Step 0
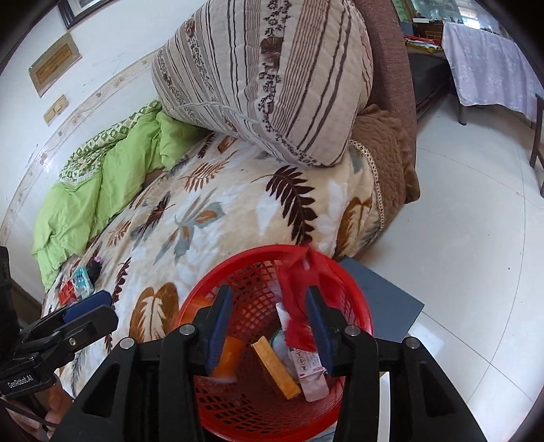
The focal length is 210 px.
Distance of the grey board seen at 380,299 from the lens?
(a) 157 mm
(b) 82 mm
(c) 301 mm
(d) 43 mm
(c)
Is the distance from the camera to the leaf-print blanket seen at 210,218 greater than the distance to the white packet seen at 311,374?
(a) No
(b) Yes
(b)
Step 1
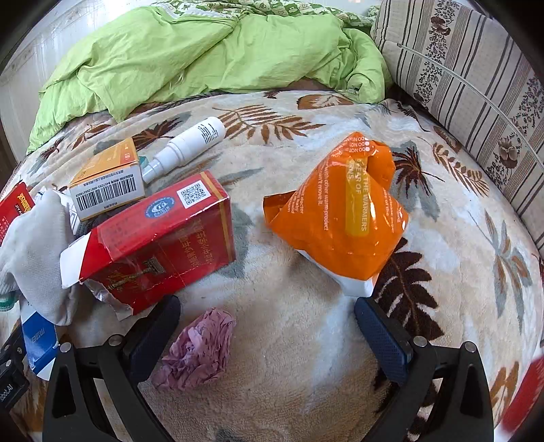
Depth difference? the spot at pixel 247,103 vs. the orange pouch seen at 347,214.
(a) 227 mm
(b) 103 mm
(a)
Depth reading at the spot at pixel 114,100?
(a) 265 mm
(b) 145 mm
(a)
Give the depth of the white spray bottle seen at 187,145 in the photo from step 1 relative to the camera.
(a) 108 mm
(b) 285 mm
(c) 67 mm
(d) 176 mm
(d)
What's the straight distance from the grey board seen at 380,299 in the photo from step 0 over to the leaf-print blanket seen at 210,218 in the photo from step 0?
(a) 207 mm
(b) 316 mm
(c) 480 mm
(b)
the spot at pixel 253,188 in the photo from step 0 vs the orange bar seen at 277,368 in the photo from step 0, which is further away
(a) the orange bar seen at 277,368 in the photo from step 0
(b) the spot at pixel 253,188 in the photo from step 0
(b)
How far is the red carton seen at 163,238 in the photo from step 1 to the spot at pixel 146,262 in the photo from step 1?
15 mm.
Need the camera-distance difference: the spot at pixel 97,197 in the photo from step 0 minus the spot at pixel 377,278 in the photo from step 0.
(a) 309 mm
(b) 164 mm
(a)
